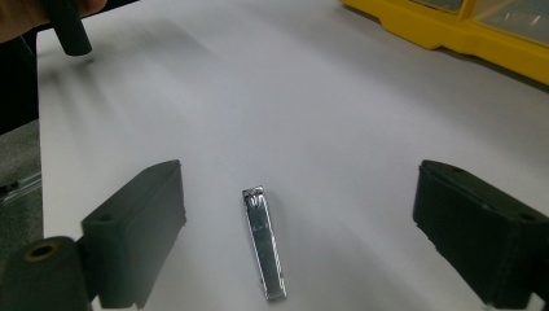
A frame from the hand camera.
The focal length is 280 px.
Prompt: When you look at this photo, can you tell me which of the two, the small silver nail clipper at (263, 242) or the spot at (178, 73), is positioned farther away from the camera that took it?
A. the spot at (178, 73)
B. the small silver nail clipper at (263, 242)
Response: A.

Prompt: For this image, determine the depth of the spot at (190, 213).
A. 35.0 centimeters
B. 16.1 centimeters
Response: B.

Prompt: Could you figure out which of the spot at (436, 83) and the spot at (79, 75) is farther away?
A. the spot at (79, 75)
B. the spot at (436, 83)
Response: A.

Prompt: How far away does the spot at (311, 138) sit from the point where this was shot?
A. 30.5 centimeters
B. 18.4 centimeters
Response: B.

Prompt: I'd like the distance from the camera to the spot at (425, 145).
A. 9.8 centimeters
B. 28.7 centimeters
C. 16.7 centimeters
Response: C.

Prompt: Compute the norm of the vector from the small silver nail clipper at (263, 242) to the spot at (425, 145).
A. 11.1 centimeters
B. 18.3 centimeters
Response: A.

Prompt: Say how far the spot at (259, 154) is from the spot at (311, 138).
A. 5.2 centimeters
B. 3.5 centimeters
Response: B.

